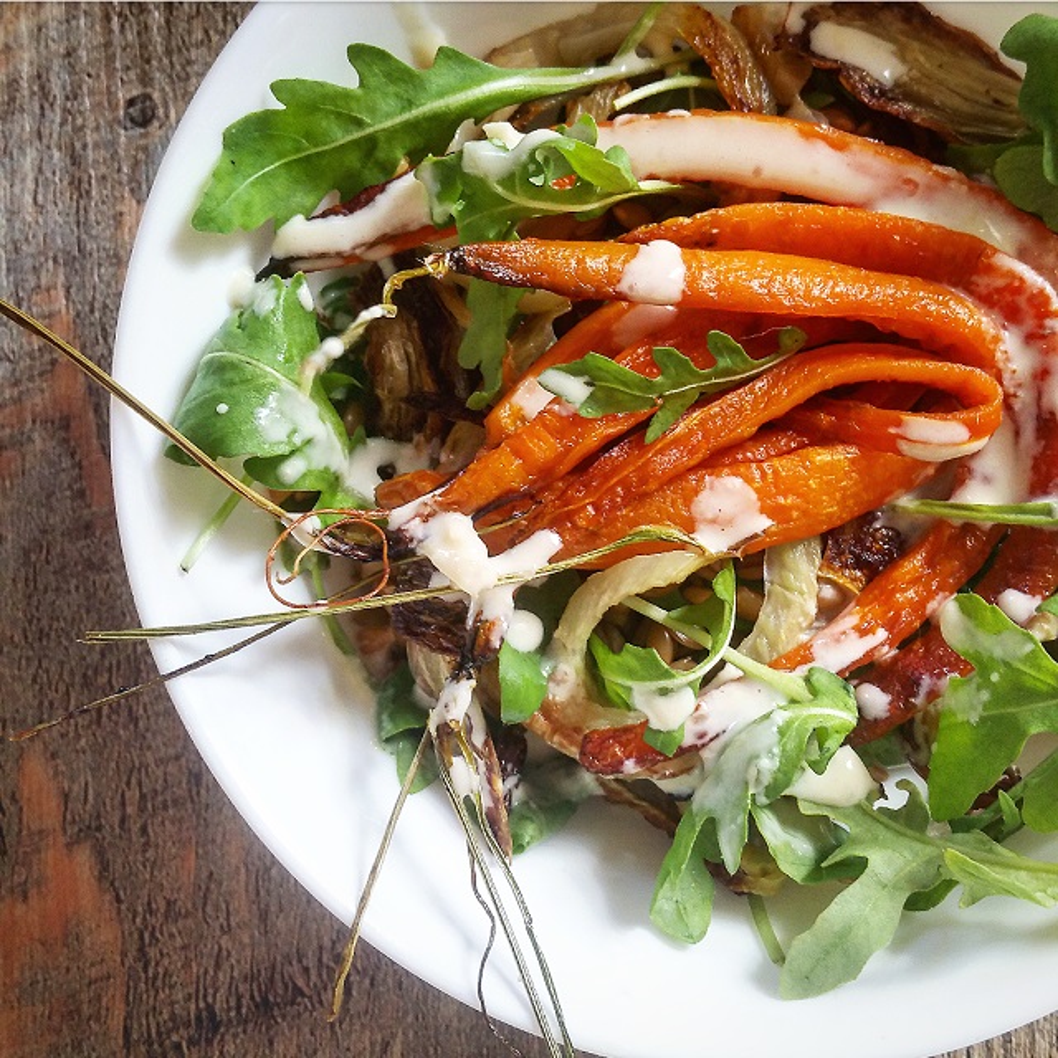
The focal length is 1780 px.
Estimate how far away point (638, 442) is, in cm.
38.8
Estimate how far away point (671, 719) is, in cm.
38.3
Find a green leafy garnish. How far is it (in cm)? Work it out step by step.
Location: (361, 129)
Endpoints: (199, 202), (615, 66)
Size in pixels = √((615 − 199)² + (202 − 66)²) = 438 px
Physical size ≈ 9.7 cm
Distance from the camera = focal length × physical size / size in pixels = 1780 × 9.7 / 438 = 39.4 cm
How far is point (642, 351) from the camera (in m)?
0.387
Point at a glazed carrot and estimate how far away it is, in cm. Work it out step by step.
Location: (741, 285)
Endpoints: (443, 255), (994, 329)
Size in pixels = √((994 − 443)² + (329 − 255)²) = 556 px
Physical size ≈ 11.9 cm
Distance from the camera = focal length × physical size / size in pixels = 1780 × 11.9 / 556 = 38.1 cm
